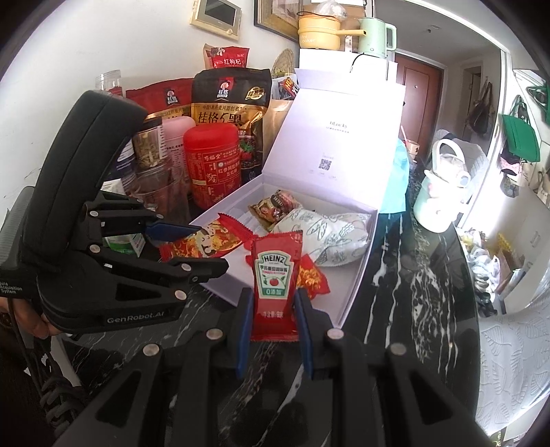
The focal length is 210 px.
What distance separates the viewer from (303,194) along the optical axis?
36.7 centimetres

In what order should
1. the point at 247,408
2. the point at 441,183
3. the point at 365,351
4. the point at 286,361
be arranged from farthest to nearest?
1. the point at 441,183
2. the point at 286,361
3. the point at 247,408
4. the point at 365,351

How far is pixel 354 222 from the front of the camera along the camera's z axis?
10.80 inches

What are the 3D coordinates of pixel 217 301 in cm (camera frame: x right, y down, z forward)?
(-6.9, 7.8, 25.0)

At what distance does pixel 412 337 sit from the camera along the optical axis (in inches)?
7.99

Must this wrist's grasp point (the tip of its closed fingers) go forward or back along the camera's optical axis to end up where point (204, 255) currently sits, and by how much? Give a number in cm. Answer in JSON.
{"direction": "forward", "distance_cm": 3.7}

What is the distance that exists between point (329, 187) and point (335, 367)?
1.033 ft

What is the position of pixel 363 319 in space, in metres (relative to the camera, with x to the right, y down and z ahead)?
(0.112, 0.100, 0.230)

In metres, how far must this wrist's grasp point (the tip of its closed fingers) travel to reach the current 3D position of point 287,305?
0.015

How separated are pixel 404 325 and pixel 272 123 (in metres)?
0.438

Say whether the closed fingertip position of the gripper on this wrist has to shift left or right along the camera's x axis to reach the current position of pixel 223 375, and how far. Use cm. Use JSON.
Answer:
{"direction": "left", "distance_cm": 1.8}

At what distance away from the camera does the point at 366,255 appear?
24.2 centimetres

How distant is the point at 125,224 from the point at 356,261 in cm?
28.4

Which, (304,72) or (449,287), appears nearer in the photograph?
(449,287)

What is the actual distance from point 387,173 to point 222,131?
28.4 centimetres

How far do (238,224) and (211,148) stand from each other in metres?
0.187

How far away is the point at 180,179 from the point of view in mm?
268

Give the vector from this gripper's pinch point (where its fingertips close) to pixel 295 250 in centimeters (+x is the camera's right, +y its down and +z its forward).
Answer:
(1.4, -2.9, 0.8)

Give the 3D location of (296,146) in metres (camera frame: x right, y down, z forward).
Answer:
(0.045, -0.170, 0.365)

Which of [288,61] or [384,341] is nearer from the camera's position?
[384,341]

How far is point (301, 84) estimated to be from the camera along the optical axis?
0.366 m

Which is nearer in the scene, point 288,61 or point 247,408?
point 247,408

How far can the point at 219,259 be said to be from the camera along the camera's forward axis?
0.166 meters

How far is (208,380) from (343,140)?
0.384 m

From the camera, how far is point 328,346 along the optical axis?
0.068 m

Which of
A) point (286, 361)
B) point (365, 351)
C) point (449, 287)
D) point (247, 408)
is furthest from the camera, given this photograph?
point (449, 287)

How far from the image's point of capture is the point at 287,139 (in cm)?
37.3
